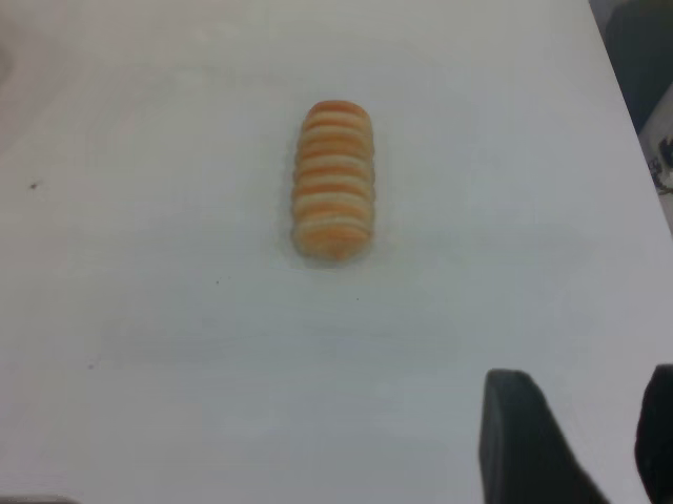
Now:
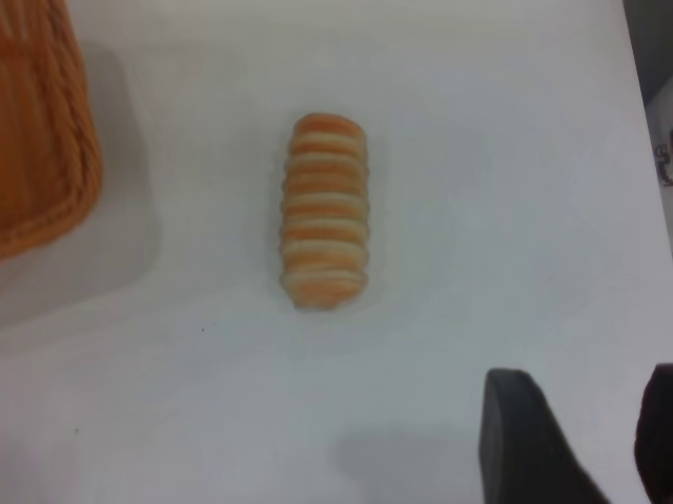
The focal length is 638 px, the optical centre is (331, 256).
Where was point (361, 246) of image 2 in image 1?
[368, 202]
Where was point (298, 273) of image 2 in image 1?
[307, 221]
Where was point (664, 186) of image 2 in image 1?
[660, 194]
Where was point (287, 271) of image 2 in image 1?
[297, 224]
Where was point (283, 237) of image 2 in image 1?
[294, 199]
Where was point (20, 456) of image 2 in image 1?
[34, 389]
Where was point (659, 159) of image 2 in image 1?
[653, 170]
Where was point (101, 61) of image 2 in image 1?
[140, 74]
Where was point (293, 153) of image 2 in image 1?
[305, 130]
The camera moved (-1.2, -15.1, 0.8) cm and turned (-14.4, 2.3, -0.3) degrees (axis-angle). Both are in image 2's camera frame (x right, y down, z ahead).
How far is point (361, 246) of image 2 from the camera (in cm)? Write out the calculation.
Same point in image 1: (368, 202)
Lens distortion: small
Without the rotation = (368, 202) rotated by (14.4, -2.3, 0.3) degrees = (344, 34)
Parallax in y = 34 - 246 = -212 px
Pixels from centre = 34 - 256 = -222 px
Depth = (focal length × move down - pixels from centre × move ahead) / parallax = (638 × (-15.1) - (-222) × 0.8) / (-212) = (-9633.8 - (-177.6)) / (-212) = -9456.2 / (-212) = 44.6 cm
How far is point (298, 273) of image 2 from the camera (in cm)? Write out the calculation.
Same point in image 1: (307, 221)
Lens distortion: small
Without the rotation = (307, 221) rotated by (14.4, -2.3, 0.3) degrees = (280, 54)
Parallax in y = 54 - 273 = -219 px
Pixels from centre = 54 - 256 = -202 px
Depth = (focal length × move down - pixels from centre × move ahead) / parallax = (638 × (-15.1) - (-202) × 0.8) / (-219) = (-9633.8 - (-161.6)) / (-219) = -9472.2 / (-219) = 43.3 cm
